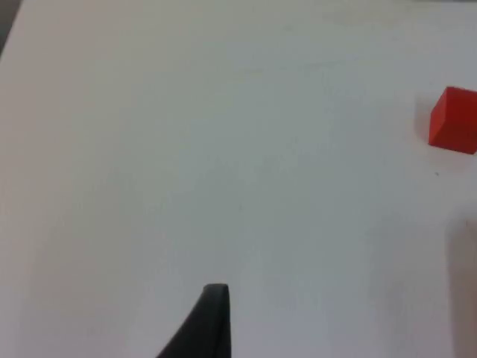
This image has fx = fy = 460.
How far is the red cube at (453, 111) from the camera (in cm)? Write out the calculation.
Physical span: about 6.6 cm
Opposite edges: (452, 149), (455, 87)
Span in pixels = sqrt((455 - 452)^2 + (149 - 87)^2) = 62 px
Distance from the camera = focal length * physical span / span in pixels = 460 * 6.6 / 62 = 49.0 cm
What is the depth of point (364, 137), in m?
0.509
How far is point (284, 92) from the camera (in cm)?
54.0
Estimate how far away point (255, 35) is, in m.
0.585
